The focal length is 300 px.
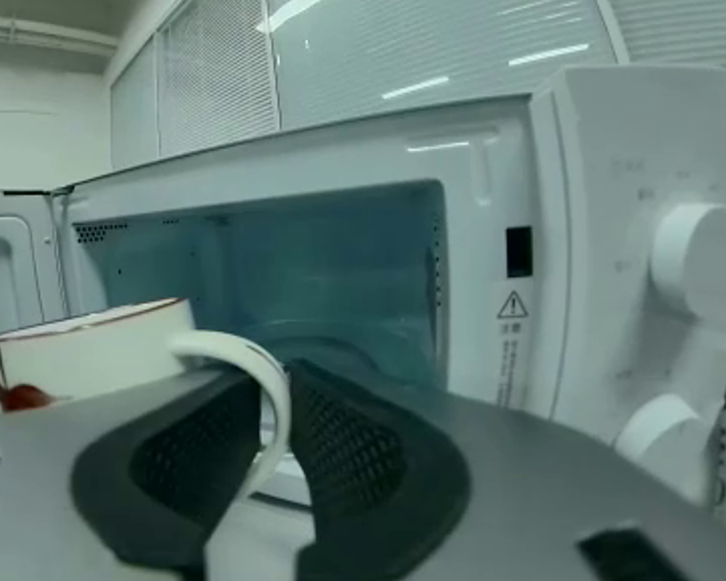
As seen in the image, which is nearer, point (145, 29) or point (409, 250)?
point (409, 250)

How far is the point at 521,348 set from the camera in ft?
0.479

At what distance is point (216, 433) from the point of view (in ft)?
0.279

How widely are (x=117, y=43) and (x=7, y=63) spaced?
1.115m

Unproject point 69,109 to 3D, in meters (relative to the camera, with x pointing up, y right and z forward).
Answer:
(1.527, -2.582, 1.550)

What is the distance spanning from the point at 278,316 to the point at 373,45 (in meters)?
0.863

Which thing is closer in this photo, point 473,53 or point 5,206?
point 5,206

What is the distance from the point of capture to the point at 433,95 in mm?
743

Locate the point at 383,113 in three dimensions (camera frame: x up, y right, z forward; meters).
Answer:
(0.079, 0.013, 0.125)

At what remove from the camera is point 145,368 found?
85 mm

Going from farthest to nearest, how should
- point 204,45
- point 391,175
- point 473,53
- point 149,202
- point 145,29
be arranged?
point 145,29 > point 204,45 > point 473,53 > point 149,202 > point 391,175

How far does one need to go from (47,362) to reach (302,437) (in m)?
0.089

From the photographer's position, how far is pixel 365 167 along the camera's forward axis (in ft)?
0.440

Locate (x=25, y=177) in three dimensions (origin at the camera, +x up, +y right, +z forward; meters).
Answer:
(0.776, -2.736, 1.384)

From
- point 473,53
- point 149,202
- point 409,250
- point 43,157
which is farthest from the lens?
point 43,157

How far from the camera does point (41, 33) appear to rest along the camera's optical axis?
3.043 ft

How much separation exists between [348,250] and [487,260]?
285mm

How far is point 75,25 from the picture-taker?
1183mm

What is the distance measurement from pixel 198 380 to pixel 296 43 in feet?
4.022

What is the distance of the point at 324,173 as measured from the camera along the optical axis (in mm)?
138

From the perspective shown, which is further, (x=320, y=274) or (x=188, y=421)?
(x=320, y=274)

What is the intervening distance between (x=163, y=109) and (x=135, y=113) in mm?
490

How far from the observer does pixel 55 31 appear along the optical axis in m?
1.014
